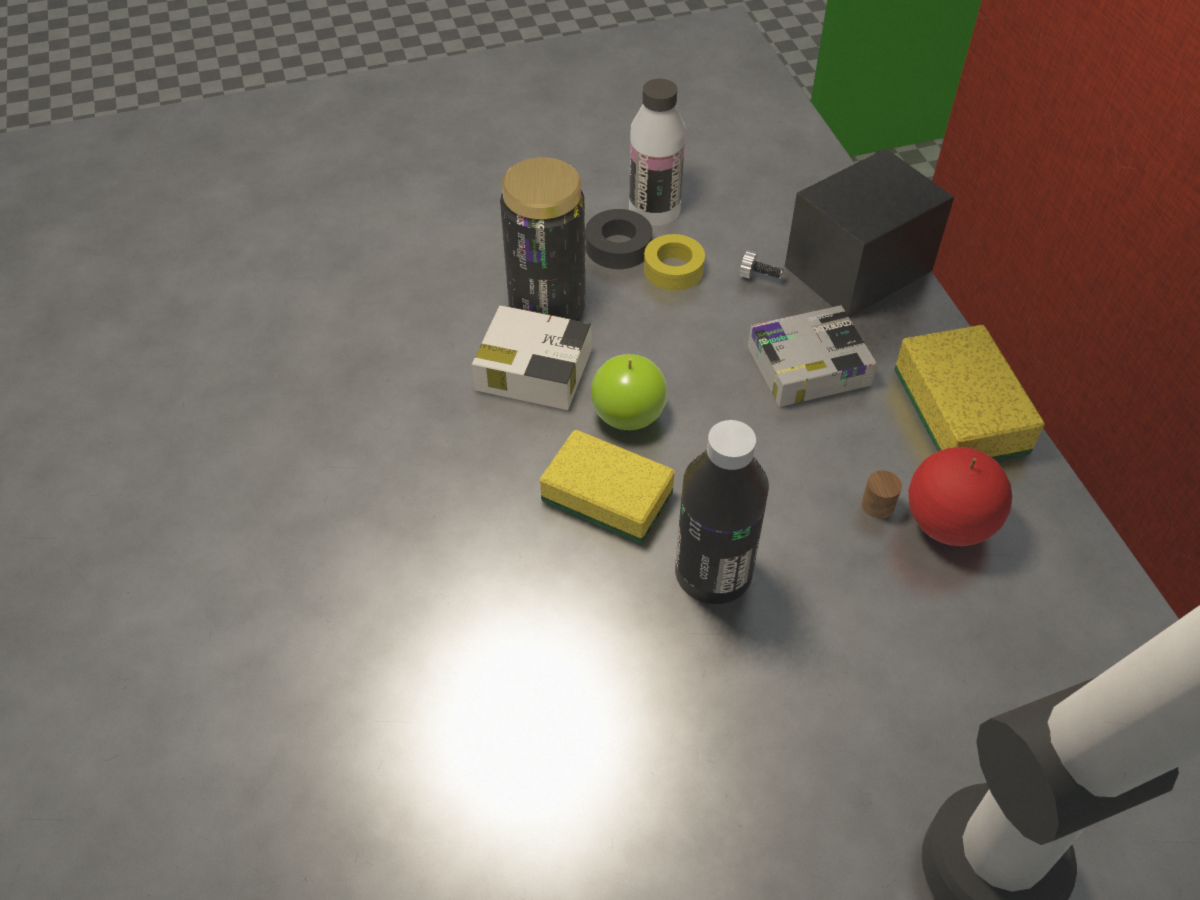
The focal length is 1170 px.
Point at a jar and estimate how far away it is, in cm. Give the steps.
Pixel: (544, 237)
Edge pixels: (541, 157), (544, 313)
Size in the image = sqrt((544 - 541)^2 + (313 - 157)^2) = 156 px
Actual size ≈ 12.8 cm
Distance from the camera = focal length * actual size / size in the image = 1170 * 12.8 / 156 = 96.0 cm
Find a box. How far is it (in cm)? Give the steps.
Pixel: (811, 355)
Edge pixels: (758, 367), (863, 343)
Size in the image = sqrt((863 - 758)^2 + (367 - 343)^2) = 108 px
Actual size ≈ 8.9 cm
Distance from the camera = focal length * actual size / size in the image = 1170 * 8.9 / 108 = 96.4 cm
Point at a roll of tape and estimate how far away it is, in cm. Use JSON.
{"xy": [616, 250], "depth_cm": 105.0}
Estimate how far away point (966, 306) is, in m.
1.66
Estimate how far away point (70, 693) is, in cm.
79.8
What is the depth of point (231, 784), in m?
0.76
